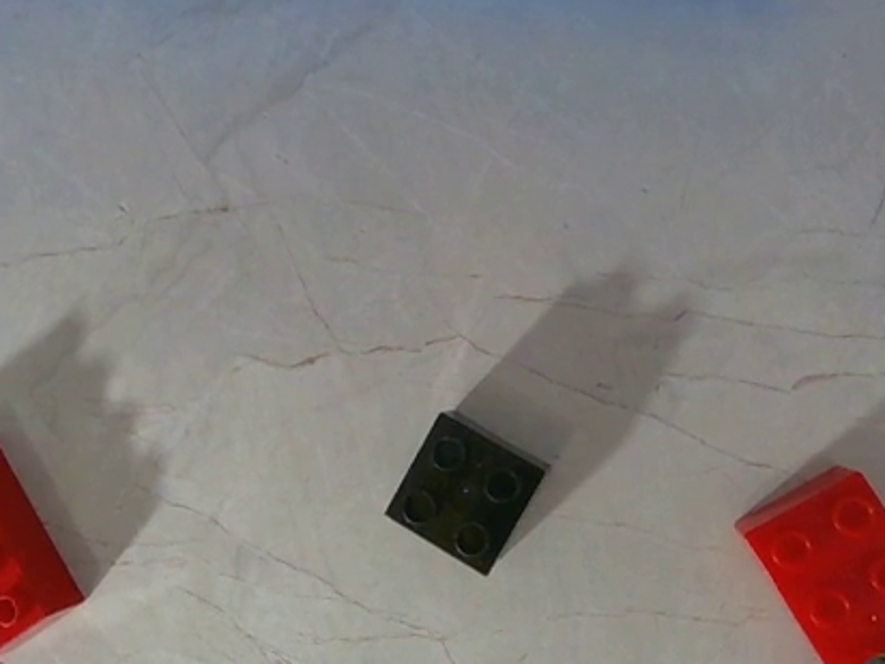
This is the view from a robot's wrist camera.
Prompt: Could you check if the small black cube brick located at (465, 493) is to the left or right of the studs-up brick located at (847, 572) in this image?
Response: left

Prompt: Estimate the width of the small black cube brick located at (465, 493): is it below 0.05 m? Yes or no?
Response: Yes

